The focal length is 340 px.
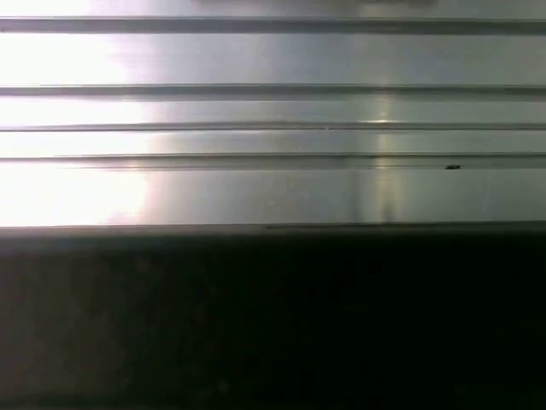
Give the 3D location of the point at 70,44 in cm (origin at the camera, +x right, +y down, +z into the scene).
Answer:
(-11.8, -9.3, 19.5)

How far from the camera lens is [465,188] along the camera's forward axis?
20.7 cm

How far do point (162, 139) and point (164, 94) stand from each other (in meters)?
0.026

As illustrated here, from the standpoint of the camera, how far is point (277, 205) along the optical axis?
8.03 inches

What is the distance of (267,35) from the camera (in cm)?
19.7

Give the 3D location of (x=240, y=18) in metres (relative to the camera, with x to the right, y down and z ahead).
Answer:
(-0.019, -0.108, 0.197)

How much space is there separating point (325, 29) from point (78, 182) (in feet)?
0.565

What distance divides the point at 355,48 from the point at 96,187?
17.4cm

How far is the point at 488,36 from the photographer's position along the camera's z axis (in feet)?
0.671

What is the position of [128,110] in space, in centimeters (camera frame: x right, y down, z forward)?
(-8.5, -5.6, 20.0)

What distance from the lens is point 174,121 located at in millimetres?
201

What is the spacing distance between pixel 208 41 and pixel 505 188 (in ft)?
0.654

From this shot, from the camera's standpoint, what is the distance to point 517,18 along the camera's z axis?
8.11 inches

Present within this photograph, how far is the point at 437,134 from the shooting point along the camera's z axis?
20.8 cm

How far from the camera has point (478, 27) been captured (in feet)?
0.670

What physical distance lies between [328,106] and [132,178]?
124 millimetres

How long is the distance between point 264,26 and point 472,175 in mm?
154

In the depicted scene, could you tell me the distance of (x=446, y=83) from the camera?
20.2cm
